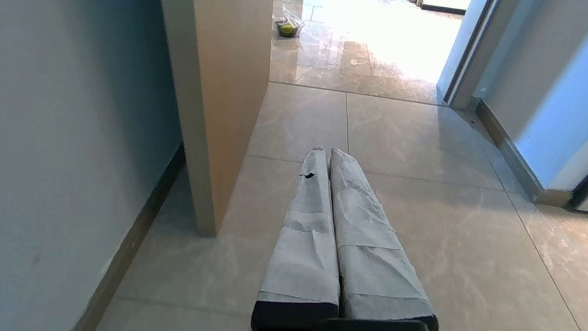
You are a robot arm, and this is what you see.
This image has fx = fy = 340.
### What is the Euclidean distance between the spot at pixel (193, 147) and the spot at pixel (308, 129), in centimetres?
76.0 centimeters

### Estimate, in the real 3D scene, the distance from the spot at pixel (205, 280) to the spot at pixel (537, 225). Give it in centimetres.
110.9 centimeters

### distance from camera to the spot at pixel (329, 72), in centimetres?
189.9 centimeters

